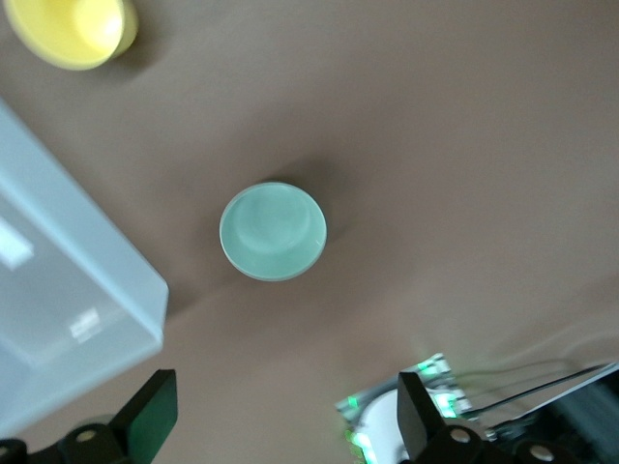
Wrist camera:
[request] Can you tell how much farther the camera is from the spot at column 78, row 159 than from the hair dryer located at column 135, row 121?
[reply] No hair dryer in view, so I can't say.
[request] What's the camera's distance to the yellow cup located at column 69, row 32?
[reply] About 33.0 centimeters
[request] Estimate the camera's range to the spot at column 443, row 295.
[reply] About 56.7 centimeters
